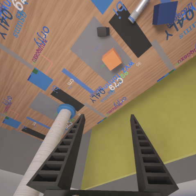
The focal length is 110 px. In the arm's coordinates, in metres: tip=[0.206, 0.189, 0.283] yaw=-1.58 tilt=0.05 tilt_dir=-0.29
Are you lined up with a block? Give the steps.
Block: at (111, 59)
Going straight down, the gripper lands at: (110, 60)
Offset right in the picture ≈ 0.003 m
Offset up in the picture ≈ 0.003 m
Picture right, in the arm's axes = (cos(yaw), sin(yaw)) = (cos(-1.58), sin(-1.58)) = (-0.009, -1.000)
Picture up, in the arm's axes = (-sin(yaw), cos(yaw)) = (1.000, -0.009)
Move = offset right × picture right + offset up × picture up = 0.003 × (-0.009, -1.000) + 0.003 × (1.000, -0.009) = (0.003, -0.003) m
Target = tip + move = (0.206, 0.189) + (0.003, -0.003) = (0.209, 0.186) m
Distance to move = √(0.003² + (-0.003)²) = 0.004 m
Lined up (within 0.02 m)? 0.004 < 0.02, so yes
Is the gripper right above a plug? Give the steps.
Plug: at (103, 31)
Going straight down, the gripper lands at: (110, 60)
Offset right in the picture ≈ -0.023 m
Offset up in the picture ≈ 0.079 m
Picture right, in the arm's axes = (cos(yaw), sin(yaw)) = (cos(-1.58), sin(-1.58)) = (-0.009, -1.000)
Picture up, in the arm's axes = (-sin(yaw), cos(yaw)) = (1.000, -0.009)
Move = offset right × picture right + offset up × picture up = -0.023 × (-0.009, -1.000) + 0.079 × (1.000, -0.009) = (0.079, 0.022) m
Target = tip + move = (0.206, 0.189) + (0.079, 0.022) = (0.285, 0.211) m
Distance to move = √(0.079² + 0.022²) = 0.082 m
Lined up (within 0.02 m)? 0.082 ≥ 0.02, so no
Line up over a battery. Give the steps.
Battery: at (138, 10)
Going straight down, the gripper lands at: (110, 60)
Offset right in the picture ≈ 0.080 m
Offset up in the picture ≈ 0.129 m
Picture right, in the arm's axes = (cos(yaw), sin(yaw)) = (cos(-1.58), sin(-1.58)) = (-0.009, -1.000)
Picture up, in the arm's axes = (-sin(yaw), cos(yaw)) = (1.000, -0.009)
Move = offset right × picture right + offset up × picture up = 0.080 × (-0.009, -1.000) + 0.129 × (1.000, -0.009) = (0.128, -0.081) m
Target = tip + move = (0.206, 0.189) + (0.128, -0.081) = (0.334, 0.108) m
Distance to move = √(0.128² + (-0.081)²) = 0.151 m
Lined up to begin with (within 0.02 m)? 0.151 ≥ 0.02, so no
